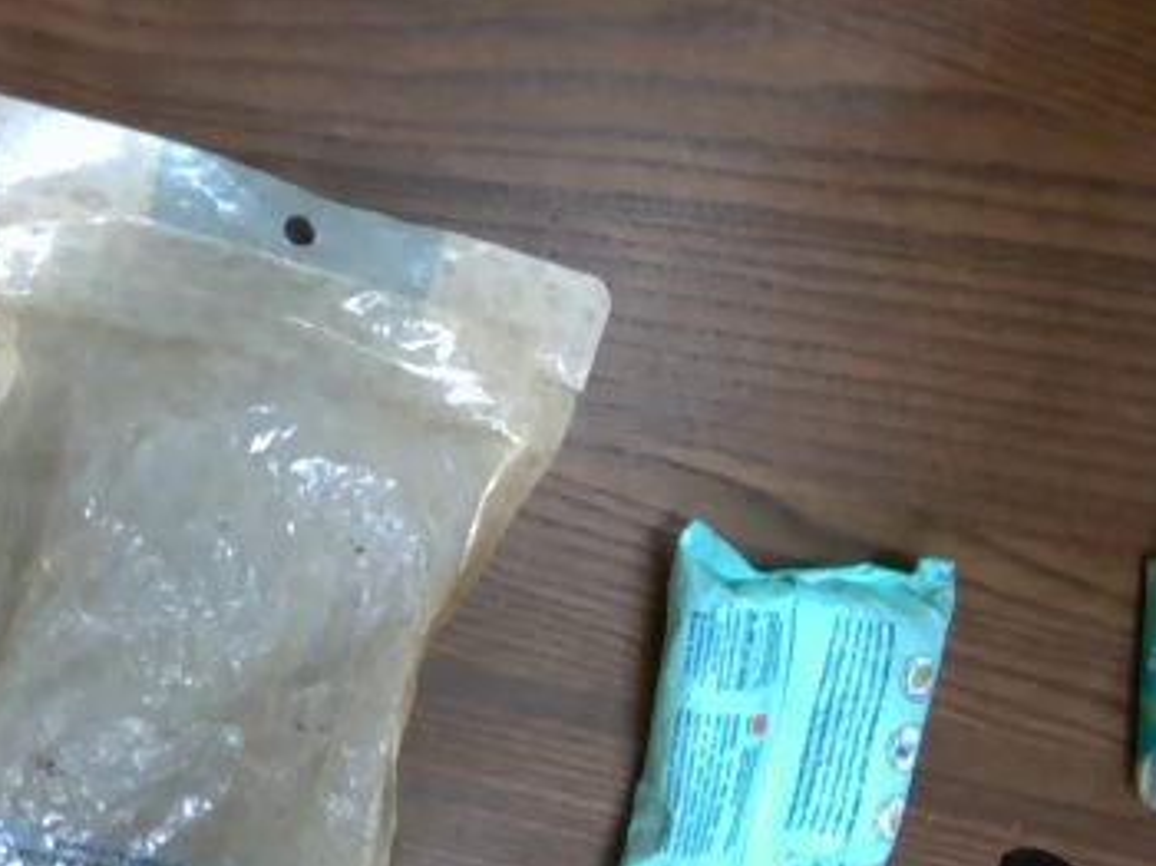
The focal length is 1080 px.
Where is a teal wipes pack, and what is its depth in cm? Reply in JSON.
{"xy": [804, 646], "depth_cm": 27.5}
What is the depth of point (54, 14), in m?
0.266
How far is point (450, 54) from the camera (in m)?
0.280
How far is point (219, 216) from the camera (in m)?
0.252
